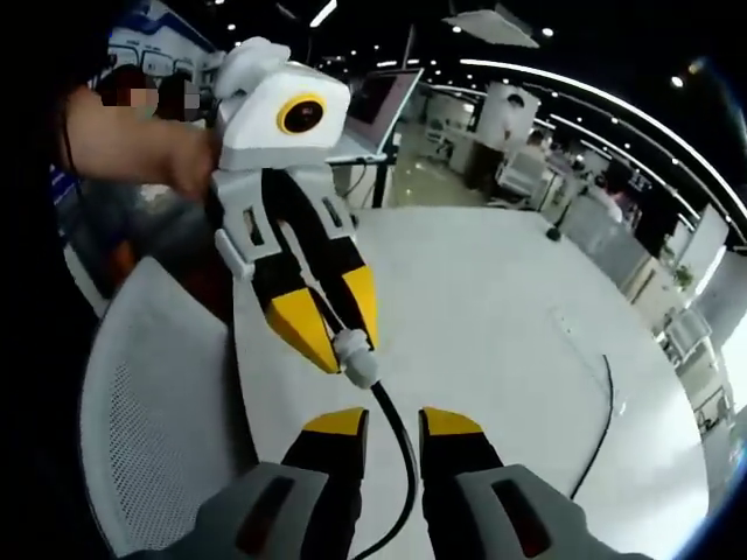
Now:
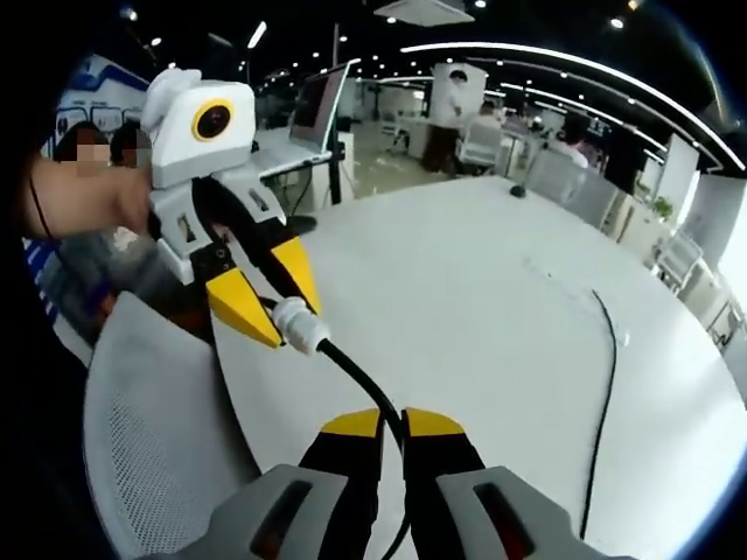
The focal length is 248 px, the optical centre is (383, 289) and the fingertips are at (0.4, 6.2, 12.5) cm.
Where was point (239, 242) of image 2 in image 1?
[302, 247]
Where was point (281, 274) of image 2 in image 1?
[348, 302]
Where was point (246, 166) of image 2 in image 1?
[323, 169]
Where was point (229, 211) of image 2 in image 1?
[300, 216]
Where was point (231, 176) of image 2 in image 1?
[305, 176]
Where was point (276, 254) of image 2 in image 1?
[346, 281]
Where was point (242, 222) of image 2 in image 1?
[313, 233]
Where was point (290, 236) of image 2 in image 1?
[361, 262]
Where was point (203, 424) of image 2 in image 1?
[208, 406]
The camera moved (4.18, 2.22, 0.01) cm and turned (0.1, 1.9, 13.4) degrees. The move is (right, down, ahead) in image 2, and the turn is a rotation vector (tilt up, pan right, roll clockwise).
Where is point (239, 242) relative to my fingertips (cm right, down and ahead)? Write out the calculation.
In image 1: (302, 247)
Lens distortion: too large to triangulate
Depth ≈ 15.3 cm
Right of the camera ≈ -10.3 cm
Down from the camera ≈ -3.4 cm
Offset = (right, down, depth) - fingertips = (-10.3, -3.4, 15.3) - (0.4, 6.2, 12.5) = (-10.7, -9.6, 2.8) cm
Would closing now pinch that exact spot? no
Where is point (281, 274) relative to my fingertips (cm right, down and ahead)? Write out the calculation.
In image 1: (348, 302)
Lens distortion: too large to triangulate
Depth ≈ 13.8 cm
Right of the camera ≈ -6.0 cm
Down from the camera ≈ -0.9 cm
Offset = (right, down, depth) - fingertips = (-6.0, -0.9, 13.8) - (0.4, 6.2, 12.5) = (-6.4, -7.1, 1.3) cm
Would closing now pinch that exact spot? no
